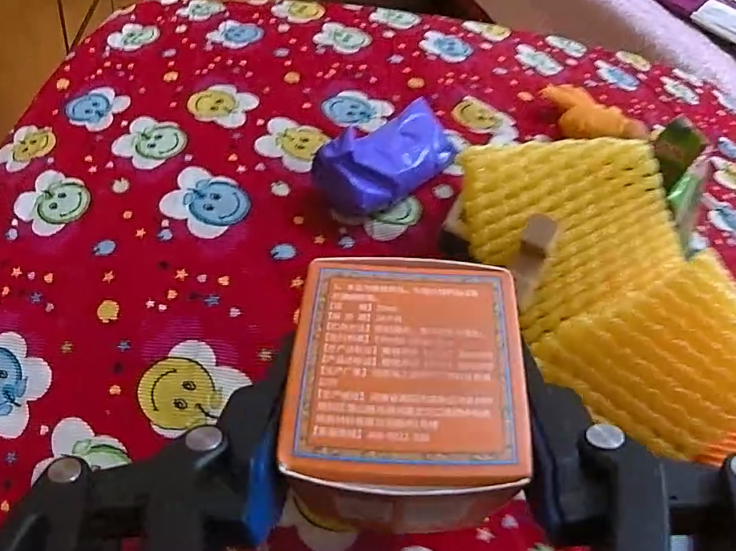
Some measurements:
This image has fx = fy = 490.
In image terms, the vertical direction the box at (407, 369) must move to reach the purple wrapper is up.
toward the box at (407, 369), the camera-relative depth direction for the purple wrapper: closer
